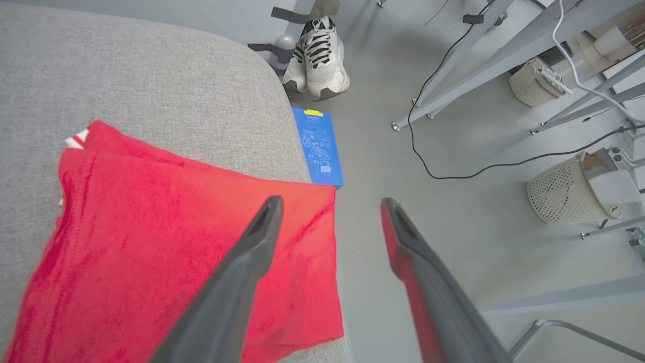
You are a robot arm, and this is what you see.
how far point <504, 265> from point <464, 220>
In cm, please.

19.7

Point <48, 131> vs point <157, 93>, which is nearer the lens?

point <48, 131>

Depth estimate for point <58, 66>, please. In cm, please.

19.7

How far away does point <167, 274> sit from the point where this was shot in cm?

17.1

Camera distance of point <127, 184> in cm?

17.4

Depth reading at point <464, 220> in cm?

82.3

what is distance of point <504, 265> to the camera
In cm, please.

80.8

Work out how far point <157, 93> is from point <58, 66>. In cm, please.

7.7

